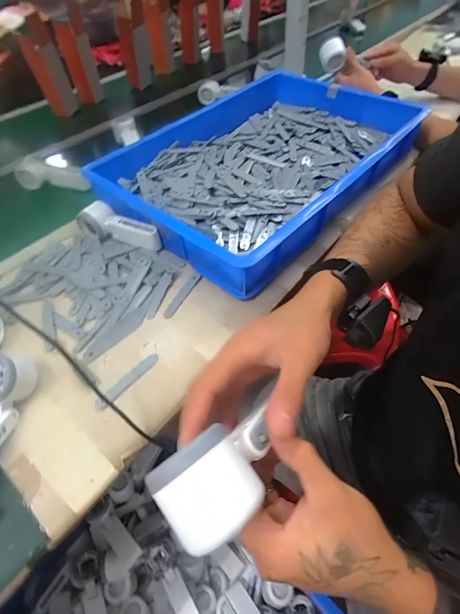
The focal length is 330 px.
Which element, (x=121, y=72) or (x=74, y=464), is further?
(x=121, y=72)

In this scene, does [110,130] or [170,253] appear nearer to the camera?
[170,253]

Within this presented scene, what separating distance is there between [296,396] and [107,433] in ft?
0.85

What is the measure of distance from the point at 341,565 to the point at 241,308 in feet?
1.09

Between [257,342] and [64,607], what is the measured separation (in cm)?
77.9

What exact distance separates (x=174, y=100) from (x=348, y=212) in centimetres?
73.1

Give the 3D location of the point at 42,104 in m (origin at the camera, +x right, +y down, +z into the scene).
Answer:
(-0.619, -0.667, 1.093)

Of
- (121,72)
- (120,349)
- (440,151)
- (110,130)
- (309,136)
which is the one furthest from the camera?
(121,72)

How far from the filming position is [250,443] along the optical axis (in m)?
0.24

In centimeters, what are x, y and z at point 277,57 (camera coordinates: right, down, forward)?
(19.1, -100.4, 133.1)

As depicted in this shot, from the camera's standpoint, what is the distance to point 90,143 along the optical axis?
3.032 ft

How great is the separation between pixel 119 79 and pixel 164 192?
97.0cm

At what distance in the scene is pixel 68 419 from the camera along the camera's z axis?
40.3 cm

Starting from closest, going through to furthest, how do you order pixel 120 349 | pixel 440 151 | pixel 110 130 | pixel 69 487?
pixel 440 151
pixel 69 487
pixel 120 349
pixel 110 130

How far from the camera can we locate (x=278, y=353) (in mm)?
263

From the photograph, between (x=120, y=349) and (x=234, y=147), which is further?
(x=234, y=147)

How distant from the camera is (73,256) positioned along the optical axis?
585 millimetres

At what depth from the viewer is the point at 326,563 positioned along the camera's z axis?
0.21 meters

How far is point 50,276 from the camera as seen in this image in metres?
0.55

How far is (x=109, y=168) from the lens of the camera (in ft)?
2.08

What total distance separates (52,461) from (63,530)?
74mm

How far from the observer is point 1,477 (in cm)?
36.9

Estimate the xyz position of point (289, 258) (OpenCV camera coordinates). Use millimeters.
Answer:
(97, -78, 536)
